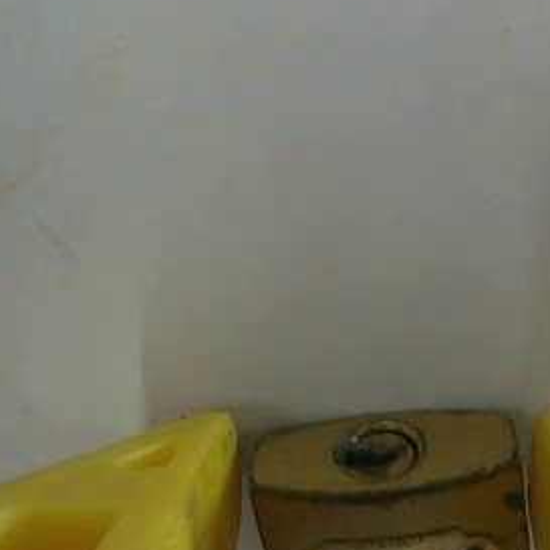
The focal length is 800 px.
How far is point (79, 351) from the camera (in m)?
0.090
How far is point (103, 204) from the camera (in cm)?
8.3
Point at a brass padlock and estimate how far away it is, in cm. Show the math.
Location: (387, 534)
Edge pixels: (260, 535), (525, 524)
Size in pixels = √((525 − 260)² + (535 − 524)²) = 265 px
Actual size ≈ 2.9 cm
Depth = focal length × actual size / size in pixels = 800 × 2.9 / 265 = 8.8 cm
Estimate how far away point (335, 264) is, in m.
0.085
